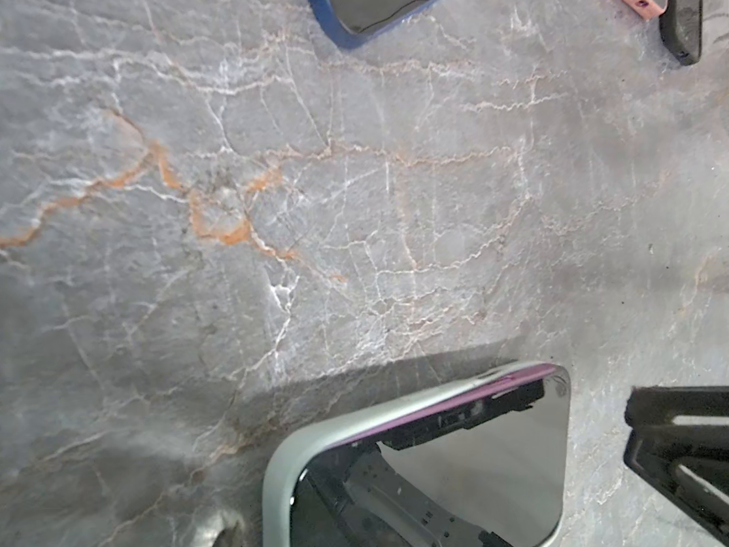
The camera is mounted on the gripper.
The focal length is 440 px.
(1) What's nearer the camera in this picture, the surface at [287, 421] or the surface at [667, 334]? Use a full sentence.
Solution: Depth-wise, of the surface at [287, 421] and the surface at [667, 334], the nearer is the surface at [287, 421].
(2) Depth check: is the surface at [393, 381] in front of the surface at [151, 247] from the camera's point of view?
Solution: No
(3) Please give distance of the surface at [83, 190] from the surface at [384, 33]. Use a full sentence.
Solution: Taking depth into account, the surface at [83, 190] and the surface at [384, 33] are 11cm apart.
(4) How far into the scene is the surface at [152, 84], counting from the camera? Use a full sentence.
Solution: The camera depth at the surface at [152, 84] is 10cm.
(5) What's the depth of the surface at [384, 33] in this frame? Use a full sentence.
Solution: The range from the camera to the surface at [384, 33] is 15cm.
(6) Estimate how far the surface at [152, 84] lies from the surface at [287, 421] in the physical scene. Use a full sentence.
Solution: The segment joining the surface at [287, 421] and the surface at [152, 84] has a length of 9cm.
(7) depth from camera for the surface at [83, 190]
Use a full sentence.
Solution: Along the camera's viewing axis, the surface at [83, 190] is 9cm out.
